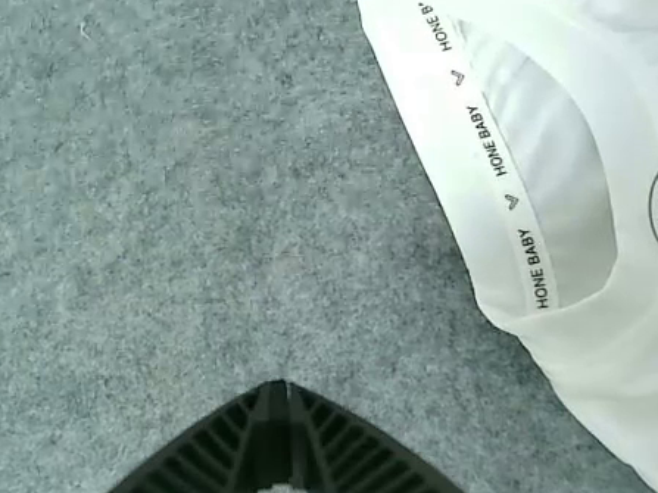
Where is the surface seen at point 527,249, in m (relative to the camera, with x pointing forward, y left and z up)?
(0.219, -0.065, -0.001)

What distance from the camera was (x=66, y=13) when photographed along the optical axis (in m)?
0.30

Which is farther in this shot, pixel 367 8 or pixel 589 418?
pixel 367 8

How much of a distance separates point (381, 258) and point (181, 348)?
8.3 centimetres

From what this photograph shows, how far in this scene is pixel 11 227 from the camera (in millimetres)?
283

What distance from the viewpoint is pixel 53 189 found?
28.1cm

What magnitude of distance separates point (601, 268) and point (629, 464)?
6.1cm

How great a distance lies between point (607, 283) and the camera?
0.684ft

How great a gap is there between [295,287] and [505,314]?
2.94 inches

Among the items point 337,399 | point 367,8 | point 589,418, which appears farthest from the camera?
point 367,8

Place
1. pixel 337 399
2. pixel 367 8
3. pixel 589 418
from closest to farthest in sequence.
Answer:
pixel 589 418 → pixel 337 399 → pixel 367 8

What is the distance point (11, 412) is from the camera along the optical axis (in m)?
0.26

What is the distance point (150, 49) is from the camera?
0.28m

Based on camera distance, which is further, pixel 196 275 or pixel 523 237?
pixel 196 275

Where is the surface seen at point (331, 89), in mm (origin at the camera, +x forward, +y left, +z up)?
(255, -1, 59)

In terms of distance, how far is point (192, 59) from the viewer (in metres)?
0.27

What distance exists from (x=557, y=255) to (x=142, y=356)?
0.509ft

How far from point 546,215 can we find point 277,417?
0.14 meters

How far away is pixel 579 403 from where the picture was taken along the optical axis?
0.680ft

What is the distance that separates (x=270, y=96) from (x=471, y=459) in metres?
0.15

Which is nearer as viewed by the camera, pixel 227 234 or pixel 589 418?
pixel 589 418

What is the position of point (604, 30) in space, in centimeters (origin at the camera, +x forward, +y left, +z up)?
(22.9, -9.2, 7.2)

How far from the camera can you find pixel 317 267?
240mm
